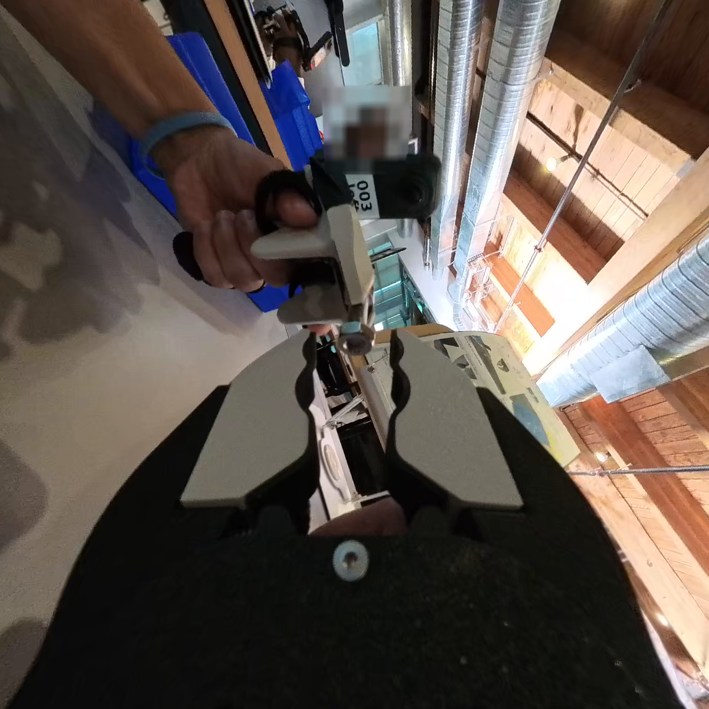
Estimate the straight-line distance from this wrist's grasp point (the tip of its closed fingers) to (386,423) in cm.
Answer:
29.4

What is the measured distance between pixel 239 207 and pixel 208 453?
19.9 centimetres

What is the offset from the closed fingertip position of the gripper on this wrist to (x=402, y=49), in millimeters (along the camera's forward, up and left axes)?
(3598, 3825, -606)

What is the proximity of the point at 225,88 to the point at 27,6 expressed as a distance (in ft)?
0.907

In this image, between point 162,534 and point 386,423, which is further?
point 386,423

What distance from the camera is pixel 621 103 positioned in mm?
2058

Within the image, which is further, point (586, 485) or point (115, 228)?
point (586, 485)

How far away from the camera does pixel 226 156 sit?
8.03 inches

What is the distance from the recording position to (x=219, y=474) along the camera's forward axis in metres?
0.067

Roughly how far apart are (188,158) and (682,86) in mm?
3279

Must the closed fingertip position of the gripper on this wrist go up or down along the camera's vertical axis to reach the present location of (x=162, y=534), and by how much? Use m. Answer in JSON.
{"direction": "down", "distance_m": 0.044}

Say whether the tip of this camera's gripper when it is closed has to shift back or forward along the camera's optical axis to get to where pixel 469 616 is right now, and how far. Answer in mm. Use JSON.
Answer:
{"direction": "back", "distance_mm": 100}

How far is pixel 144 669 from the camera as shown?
39mm

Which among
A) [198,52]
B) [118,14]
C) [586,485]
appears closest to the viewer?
[118,14]

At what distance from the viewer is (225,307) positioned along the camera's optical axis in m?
0.365

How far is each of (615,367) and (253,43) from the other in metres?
2.846

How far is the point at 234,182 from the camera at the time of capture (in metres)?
0.205

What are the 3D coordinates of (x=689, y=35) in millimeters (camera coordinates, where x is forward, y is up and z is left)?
(1826, 1960, -2060)

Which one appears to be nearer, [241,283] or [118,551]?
[118,551]

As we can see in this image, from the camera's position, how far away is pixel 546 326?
4052 mm

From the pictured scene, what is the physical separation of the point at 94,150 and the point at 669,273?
2519 mm

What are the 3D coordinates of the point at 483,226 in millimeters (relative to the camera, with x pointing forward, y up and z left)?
(3962, 1700, -1724)

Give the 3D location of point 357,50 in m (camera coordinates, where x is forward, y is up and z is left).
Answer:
(4.198, 4.286, -0.044)

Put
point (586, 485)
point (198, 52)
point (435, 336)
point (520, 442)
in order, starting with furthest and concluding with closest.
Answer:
1. point (586, 485)
2. point (435, 336)
3. point (198, 52)
4. point (520, 442)

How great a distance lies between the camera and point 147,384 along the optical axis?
0.623 feet

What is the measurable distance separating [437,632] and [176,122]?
11.25 inches

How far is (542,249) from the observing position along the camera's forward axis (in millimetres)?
3470
